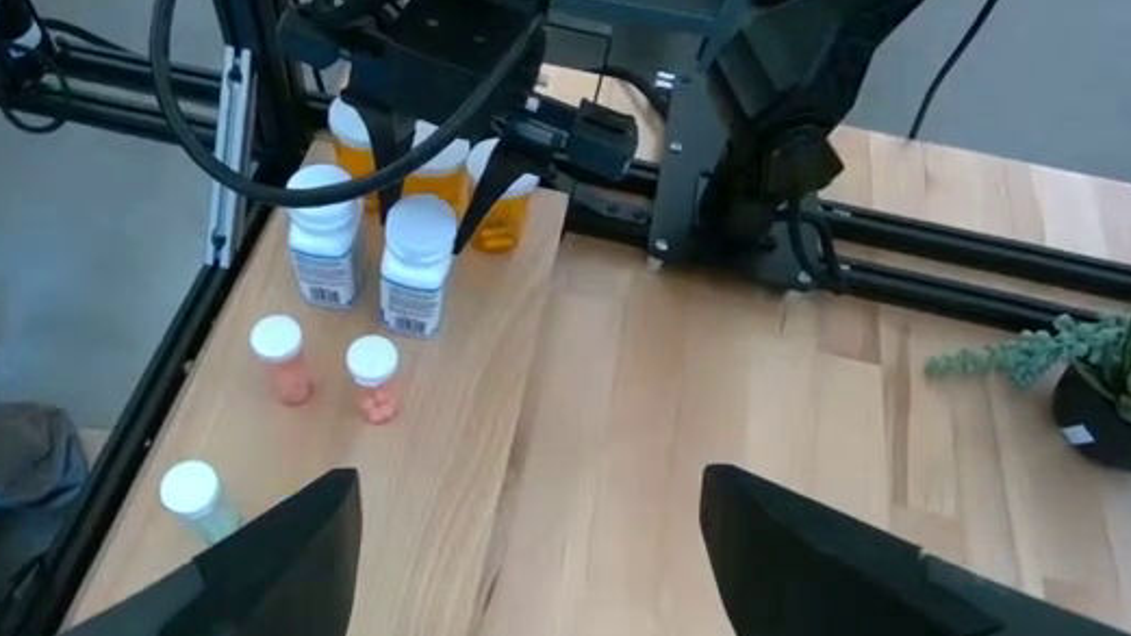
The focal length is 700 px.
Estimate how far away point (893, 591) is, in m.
0.065
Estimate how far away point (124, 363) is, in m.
1.395
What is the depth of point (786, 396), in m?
0.490
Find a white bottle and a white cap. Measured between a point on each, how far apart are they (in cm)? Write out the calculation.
White bottle: at (422, 222), depth ≈ 38.6 cm
White cap: at (374, 359), depth ≈ 36.6 cm
Gap in the image plane ≈ 7.9 cm
Depth gap = 38.6 − 36.6 = 2.0 cm
Straight-line distance = √(gap in the image plane² + depth gap²) = √(7.9² + 2.0²) = 8.1 cm
